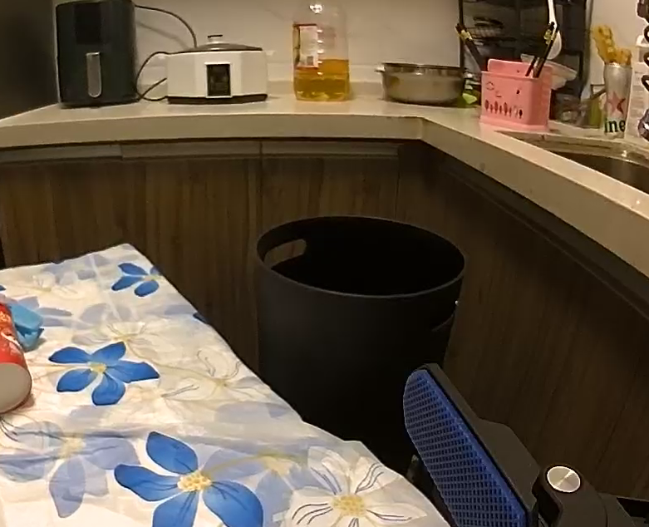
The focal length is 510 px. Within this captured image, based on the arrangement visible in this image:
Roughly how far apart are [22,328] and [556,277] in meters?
0.606

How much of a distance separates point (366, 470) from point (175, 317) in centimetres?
28.9

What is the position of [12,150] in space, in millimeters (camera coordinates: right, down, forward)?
(-667, -248, 929)

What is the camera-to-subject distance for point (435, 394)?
0.355 feet

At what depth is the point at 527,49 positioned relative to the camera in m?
1.204

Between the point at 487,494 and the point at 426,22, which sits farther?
the point at 426,22

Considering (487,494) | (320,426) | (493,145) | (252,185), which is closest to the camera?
(487,494)

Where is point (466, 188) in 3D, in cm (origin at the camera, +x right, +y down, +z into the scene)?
(25.8, -12.9, 87.8)

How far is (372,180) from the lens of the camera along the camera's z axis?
3.543 feet

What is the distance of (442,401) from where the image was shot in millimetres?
105

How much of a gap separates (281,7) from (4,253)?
107.0 centimetres

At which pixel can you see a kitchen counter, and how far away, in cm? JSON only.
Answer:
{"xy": [454, 130], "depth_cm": 84.9}

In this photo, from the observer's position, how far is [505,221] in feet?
2.424

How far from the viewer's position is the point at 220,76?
1.159 m

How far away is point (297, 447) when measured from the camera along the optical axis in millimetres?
357

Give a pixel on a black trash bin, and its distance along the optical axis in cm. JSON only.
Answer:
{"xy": [359, 313], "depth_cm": 43.5}

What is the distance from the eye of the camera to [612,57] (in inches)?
39.33

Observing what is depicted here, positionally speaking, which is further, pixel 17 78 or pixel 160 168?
pixel 17 78

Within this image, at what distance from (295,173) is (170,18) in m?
0.742
